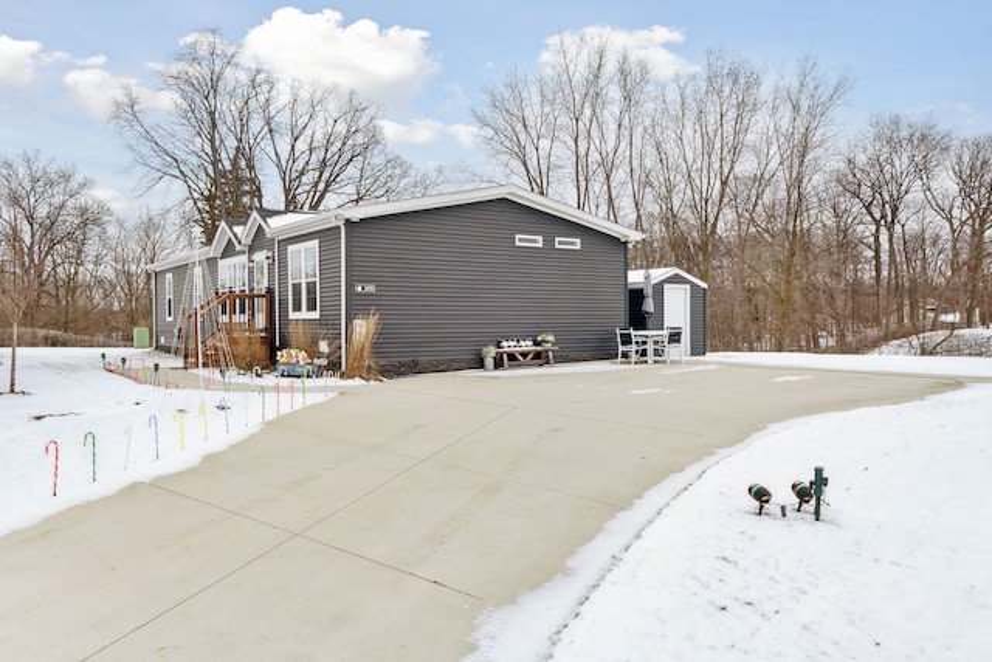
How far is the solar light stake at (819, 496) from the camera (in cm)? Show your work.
Opposite edges: (821, 466), (816, 521)
Actual size ≈ 33.2 cm
Size in pixels = √((821 - 816)² + (521 - 466)²) = 55 px
Focal length ≈ 610 px
Distance = focal length · actual size / size in pixels = 610 · 33.2 / 55 = 368.2 cm
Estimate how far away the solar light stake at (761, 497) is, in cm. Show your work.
Opposite edges: (750, 484), (762, 513)
Actual size ≈ 19.2 cm
Size in pixels = √((762 - 750)² + (513 - 484)²) = 31 px
Distance = focal length · actual size / size in pixels = 610 · 19.2 / 31 = 377.8 cm
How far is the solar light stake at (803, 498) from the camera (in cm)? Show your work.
Opposite edges: (799, 480), (799, 511)
Actual size ≈ 18.8 cm
Size in pixels = 511 - 480 = 31 px
Distance = focal length · actual size / size in pixels = 610 · 18.8 / 31 = 369.9 cm
